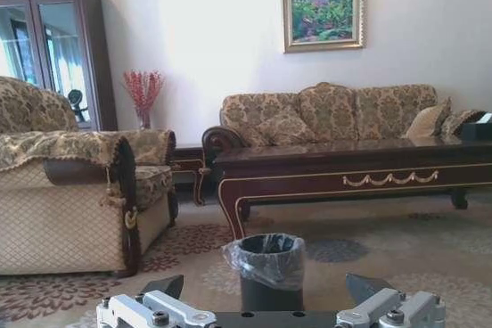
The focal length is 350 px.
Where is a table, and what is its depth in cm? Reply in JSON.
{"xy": [380, 164], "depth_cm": 168.4}
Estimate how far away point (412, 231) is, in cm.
203.1
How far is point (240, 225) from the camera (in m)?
1.77
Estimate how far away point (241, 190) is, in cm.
172.9
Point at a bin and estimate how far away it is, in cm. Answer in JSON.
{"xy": [268, 270], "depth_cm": 109.9}
